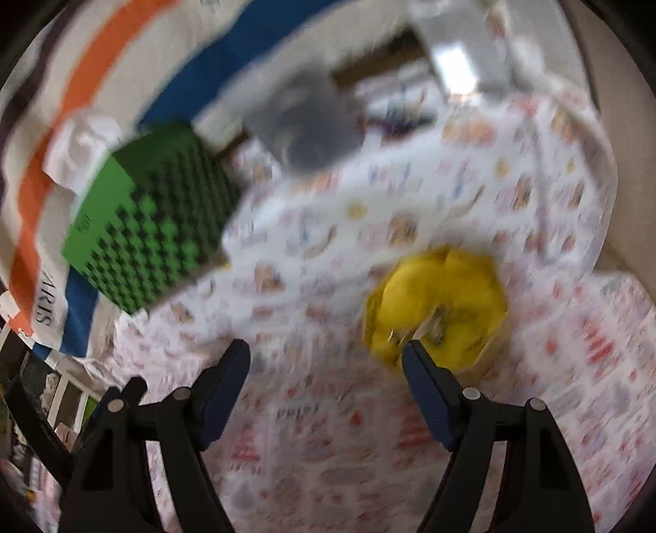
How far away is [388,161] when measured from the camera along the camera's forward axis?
0.539 feet

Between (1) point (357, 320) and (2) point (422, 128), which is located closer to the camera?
(2) point (422, 128)

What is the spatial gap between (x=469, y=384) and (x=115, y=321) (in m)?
0.461

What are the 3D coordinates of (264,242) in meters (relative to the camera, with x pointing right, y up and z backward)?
(-0.052, 0.029, -0.208)

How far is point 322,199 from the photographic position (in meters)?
0.182

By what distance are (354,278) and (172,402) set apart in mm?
194

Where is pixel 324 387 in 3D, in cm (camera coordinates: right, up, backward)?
(-0.2, -10.6, -22.3)

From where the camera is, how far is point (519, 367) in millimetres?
139

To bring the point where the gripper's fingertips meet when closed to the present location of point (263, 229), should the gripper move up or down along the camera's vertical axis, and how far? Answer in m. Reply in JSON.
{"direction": "up", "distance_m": 0.075}

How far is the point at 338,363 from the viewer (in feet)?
0.770

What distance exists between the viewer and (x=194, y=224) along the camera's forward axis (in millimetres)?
193

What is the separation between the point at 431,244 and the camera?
0.698 feet

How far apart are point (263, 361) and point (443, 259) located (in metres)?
0.230

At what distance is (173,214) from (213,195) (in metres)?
0.071

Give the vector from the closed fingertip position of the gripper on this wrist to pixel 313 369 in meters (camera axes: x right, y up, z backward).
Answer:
(-0.015, -0.059, -0.115)

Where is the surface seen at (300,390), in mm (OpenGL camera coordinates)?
(-26, -115, -233)

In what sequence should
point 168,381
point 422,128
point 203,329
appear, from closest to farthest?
point 422,128, point 203,329, point 168,381

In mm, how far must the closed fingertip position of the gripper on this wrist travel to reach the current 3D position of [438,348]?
101

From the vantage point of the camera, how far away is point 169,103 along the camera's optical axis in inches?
7.35

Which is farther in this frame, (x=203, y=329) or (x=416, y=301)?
(x=203, y=329)

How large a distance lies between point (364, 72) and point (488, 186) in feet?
0.624

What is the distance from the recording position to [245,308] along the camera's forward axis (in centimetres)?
25.8

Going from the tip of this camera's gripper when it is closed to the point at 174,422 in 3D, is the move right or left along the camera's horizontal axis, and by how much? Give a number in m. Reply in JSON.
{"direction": "left", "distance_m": 0.046}

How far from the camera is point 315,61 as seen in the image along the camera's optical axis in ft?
0.448

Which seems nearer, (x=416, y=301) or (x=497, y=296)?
(x=497, y=296)

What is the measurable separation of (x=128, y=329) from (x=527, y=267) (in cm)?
52.7

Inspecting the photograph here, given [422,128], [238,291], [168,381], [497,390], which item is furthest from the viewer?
[168,381]
